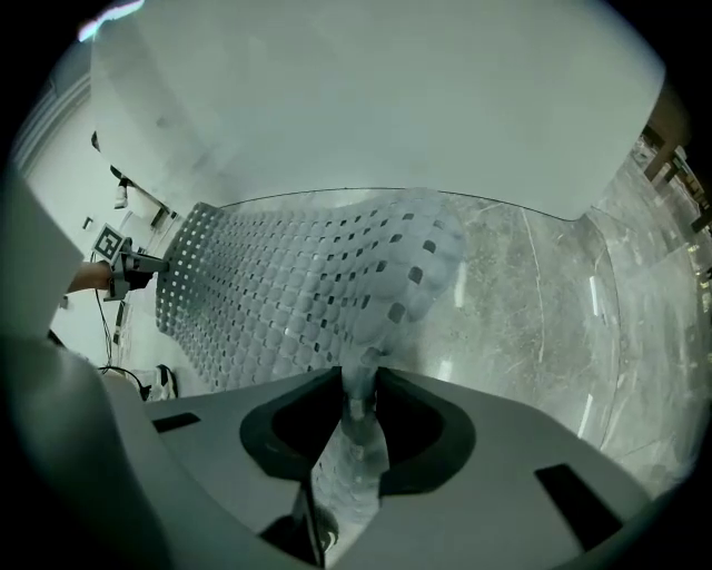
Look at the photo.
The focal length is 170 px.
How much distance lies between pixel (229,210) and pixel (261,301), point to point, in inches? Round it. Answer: 15 in
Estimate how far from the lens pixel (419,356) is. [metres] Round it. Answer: 0.15 m
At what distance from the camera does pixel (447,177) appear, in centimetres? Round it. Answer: 18 cm
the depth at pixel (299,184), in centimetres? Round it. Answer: 28 cm
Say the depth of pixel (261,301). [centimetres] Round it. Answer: 22 cm
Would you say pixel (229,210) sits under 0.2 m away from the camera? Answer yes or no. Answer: no
